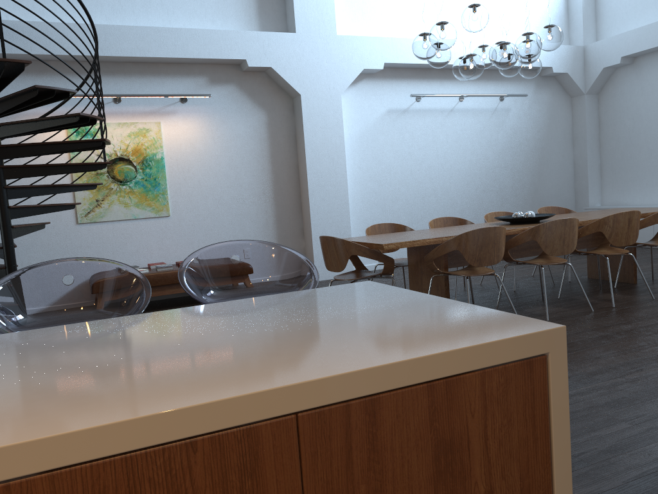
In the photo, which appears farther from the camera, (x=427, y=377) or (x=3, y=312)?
(x=3, y=312)

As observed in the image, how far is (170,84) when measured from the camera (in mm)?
7273

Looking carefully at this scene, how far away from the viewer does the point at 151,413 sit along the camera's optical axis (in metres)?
0.88

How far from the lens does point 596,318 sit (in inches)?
185

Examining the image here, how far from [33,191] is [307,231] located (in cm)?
357

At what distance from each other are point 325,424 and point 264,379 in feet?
0.44

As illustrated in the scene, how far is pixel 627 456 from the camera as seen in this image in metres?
2.37

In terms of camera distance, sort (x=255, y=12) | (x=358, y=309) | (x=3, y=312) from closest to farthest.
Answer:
(x=358, y=309) → (x=3, y=312) → (x=255, y=12)

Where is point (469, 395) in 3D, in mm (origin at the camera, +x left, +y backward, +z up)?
(-276, -1119, -291)

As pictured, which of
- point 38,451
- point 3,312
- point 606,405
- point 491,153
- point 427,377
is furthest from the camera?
point 491,153

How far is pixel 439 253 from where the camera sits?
4.61 metres

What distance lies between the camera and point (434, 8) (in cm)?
878

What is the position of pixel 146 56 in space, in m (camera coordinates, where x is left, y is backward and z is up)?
(2.19, -6.86, 2.29)

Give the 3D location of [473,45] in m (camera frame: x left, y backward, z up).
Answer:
(-2.22, -8.75, 3.08)

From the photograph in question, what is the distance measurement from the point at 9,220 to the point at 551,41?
5.30m

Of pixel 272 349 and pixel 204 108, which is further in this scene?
pixel 204 108

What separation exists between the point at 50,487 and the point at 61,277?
1.39 meters

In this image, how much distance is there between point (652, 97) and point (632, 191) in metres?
1.50

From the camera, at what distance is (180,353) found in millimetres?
1224

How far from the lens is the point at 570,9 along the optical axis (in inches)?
386

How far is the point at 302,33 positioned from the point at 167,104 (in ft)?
6.69

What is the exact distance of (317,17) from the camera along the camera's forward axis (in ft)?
25.3

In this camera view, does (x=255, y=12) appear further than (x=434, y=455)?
Yes
